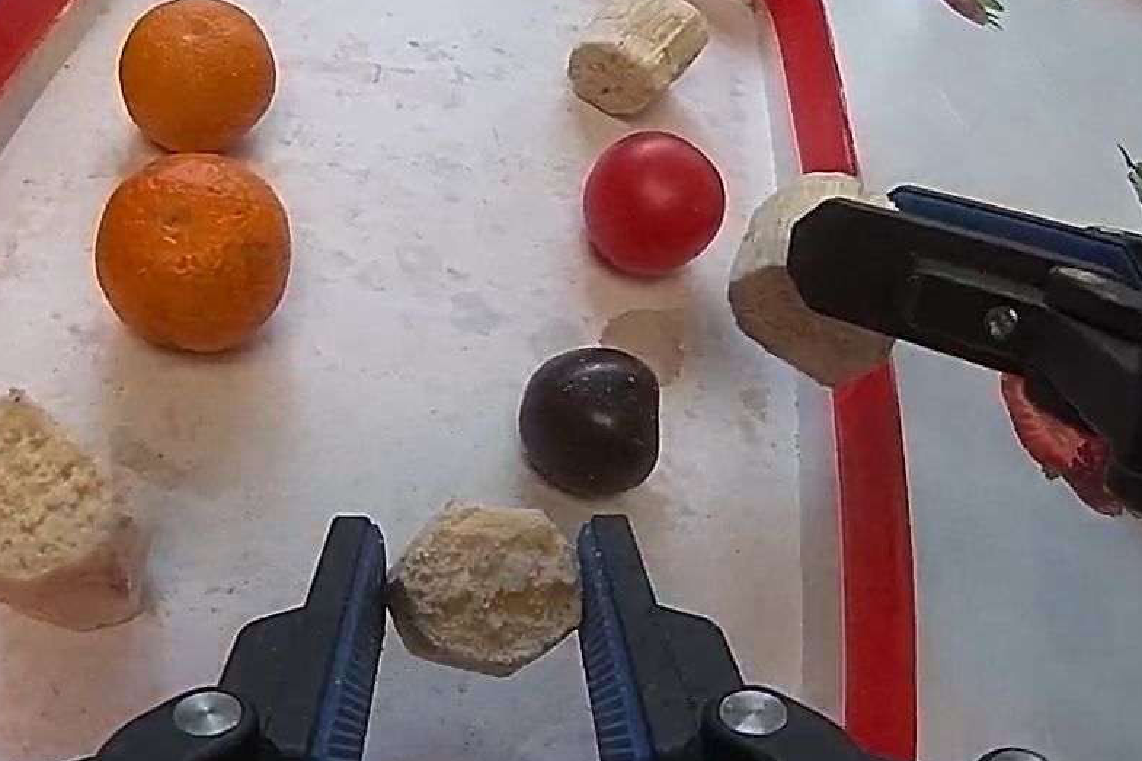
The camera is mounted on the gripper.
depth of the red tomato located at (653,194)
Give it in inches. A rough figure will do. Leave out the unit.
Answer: 8
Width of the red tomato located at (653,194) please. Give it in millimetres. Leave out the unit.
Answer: 33
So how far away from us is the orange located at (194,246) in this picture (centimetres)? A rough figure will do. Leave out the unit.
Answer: 15
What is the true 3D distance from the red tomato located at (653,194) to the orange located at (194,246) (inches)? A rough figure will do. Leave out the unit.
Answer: 4
